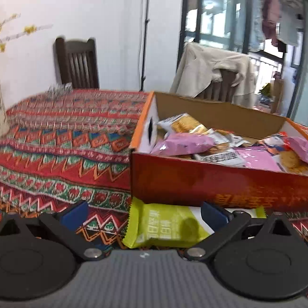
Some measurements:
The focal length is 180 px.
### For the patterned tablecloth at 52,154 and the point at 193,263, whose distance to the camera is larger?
The patterned tablecloth at 52,154

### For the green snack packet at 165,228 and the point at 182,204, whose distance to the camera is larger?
The point at 182,204

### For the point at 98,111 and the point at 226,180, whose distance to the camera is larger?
The point at 98,111

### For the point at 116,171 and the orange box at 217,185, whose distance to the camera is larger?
The point at 116,171

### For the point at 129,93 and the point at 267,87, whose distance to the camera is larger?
The point at 267,87

